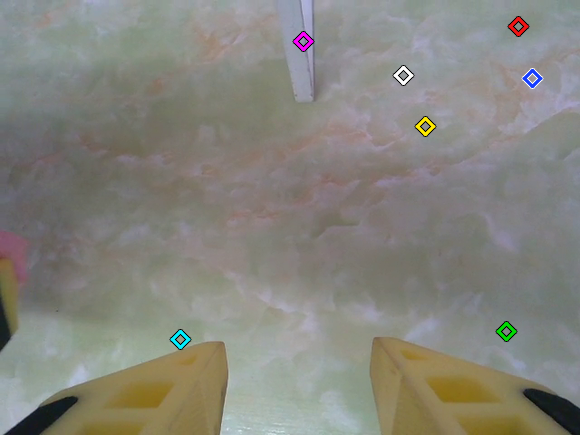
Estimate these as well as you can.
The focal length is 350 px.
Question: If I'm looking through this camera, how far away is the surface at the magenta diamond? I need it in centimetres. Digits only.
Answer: 17.8

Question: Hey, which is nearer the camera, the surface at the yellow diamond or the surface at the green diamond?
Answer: surface at the green diamond

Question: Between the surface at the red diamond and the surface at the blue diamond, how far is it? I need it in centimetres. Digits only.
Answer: 3.9

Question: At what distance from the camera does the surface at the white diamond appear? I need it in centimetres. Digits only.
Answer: 23.5

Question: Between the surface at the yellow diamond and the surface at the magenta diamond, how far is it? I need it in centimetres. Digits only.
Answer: 9.8

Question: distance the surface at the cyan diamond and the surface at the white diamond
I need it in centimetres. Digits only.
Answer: 22.2

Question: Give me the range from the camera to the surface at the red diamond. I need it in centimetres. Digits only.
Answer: 23.3

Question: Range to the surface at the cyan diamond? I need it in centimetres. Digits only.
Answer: 21.3

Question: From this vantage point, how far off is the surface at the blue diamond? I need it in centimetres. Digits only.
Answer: 22.4

